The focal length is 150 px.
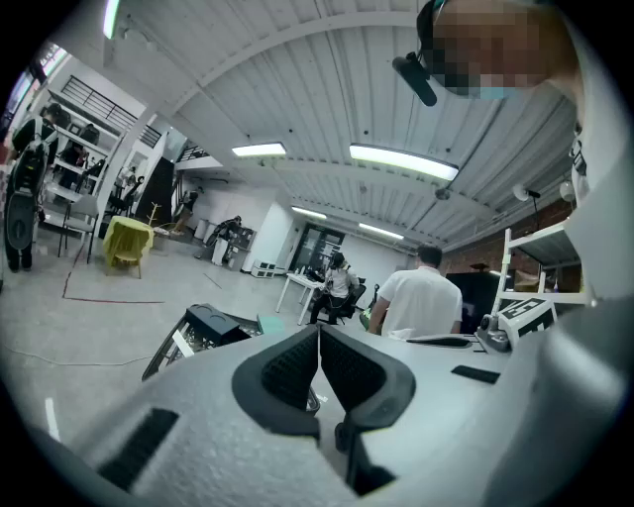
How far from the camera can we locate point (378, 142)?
5.516ft

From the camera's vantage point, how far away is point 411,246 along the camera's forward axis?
4.42 meters

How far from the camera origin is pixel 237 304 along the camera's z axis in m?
2.31

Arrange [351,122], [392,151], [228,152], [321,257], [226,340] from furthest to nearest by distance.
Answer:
1. [321,257]
2. [228,152]
3. [351,122]
4. [392,151]
5. [226,340]

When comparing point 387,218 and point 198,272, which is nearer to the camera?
point 198,272

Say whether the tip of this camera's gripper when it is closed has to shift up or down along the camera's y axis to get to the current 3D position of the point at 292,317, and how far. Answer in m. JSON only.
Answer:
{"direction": "down", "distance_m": 1.205}

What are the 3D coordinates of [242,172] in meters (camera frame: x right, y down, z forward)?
(-2.437, -2.587, 4.176)

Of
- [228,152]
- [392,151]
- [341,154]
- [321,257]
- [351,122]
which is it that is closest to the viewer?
[392,151]

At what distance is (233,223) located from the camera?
3896 millimetres

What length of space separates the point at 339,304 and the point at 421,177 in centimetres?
241.1

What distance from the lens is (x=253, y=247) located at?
4335 mm

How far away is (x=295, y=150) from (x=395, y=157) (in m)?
1.92

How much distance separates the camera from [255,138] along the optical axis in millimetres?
2411

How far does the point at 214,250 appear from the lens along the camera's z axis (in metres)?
3.85

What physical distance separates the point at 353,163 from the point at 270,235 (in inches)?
135.74

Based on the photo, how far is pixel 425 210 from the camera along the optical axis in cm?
262.4

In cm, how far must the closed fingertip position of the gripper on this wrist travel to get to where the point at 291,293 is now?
441.8

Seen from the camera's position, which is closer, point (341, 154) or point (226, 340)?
point (226, 340)

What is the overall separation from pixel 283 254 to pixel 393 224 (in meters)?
3.77

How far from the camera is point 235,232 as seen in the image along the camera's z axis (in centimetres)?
406.7

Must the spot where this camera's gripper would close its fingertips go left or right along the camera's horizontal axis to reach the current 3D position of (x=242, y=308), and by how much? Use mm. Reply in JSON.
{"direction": "left", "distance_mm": 1281}

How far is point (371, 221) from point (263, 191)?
364.7 centimetres

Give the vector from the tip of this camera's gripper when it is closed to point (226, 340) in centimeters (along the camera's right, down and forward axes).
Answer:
(-44.2, 36.1, 47.5)

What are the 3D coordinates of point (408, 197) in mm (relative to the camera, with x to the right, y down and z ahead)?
(1753, -1075, 2539)

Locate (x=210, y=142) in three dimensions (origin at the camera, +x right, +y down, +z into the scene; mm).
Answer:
(-2724, -2820, 2779)

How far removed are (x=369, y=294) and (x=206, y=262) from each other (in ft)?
16.66

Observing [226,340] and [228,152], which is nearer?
[226,340]
